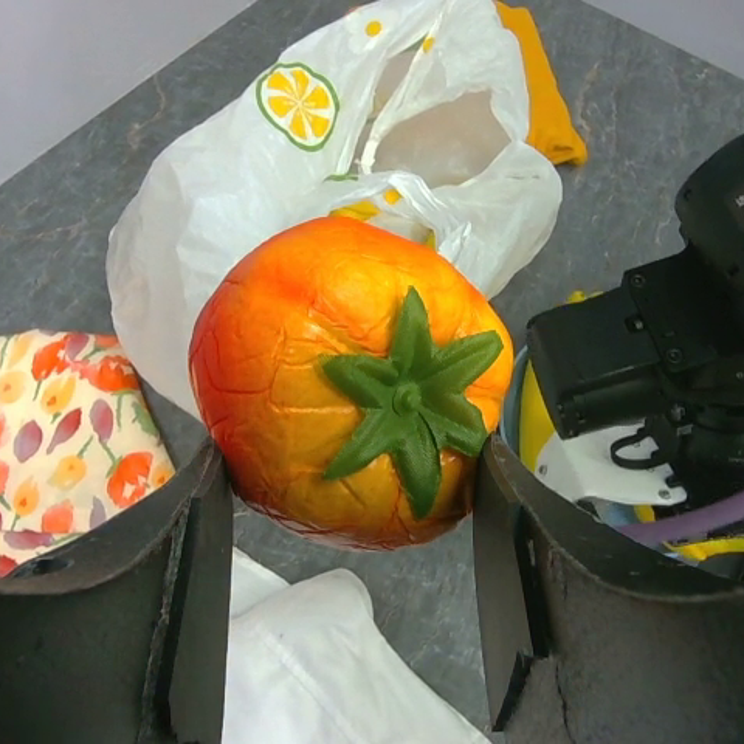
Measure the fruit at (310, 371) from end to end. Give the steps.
Actual span ≈ 6.8 cm
Endpoints: (194, 335), (491, 429)
Apparent span = √((491 − 194)² + (429 − 335)²) = 312 px
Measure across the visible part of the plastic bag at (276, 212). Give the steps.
Actual span ≈ 32.6 cm
Endpoints: (109, 281), (528, 110)
Apparent span = √((528 − 109)² + (281 − 110)²) = 453 px
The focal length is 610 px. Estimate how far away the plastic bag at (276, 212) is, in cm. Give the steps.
Depth = focal length × actual span / apparent span = 610 × 32.6 / 453 = 43.9 cm
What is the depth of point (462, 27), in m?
0.435
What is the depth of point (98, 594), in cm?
6.2
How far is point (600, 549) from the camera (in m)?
0.082
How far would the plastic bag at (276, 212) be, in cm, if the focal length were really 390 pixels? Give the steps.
Depth = focal length × actual span / apparent span = 390 × 32.6 / 453 = 28.1 cm
